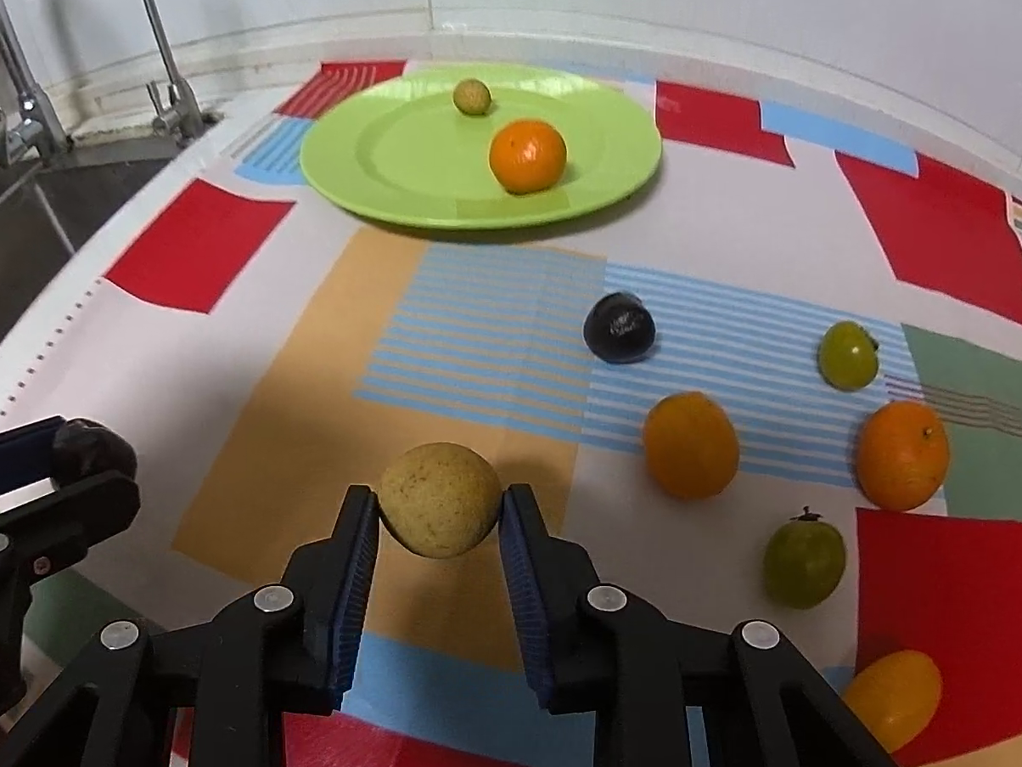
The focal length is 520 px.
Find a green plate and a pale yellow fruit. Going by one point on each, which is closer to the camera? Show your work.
Green plate: at (395, 152), depth ≈ 30.5 cm
Pale yellow fruit: at (437, 497), depth ≈ 10.3 cm
Comparison: 10.3 < 30.5
Closer to the camera: pale yellow fruit
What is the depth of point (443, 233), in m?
0.255
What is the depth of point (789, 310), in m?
0.202
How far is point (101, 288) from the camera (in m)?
0.240
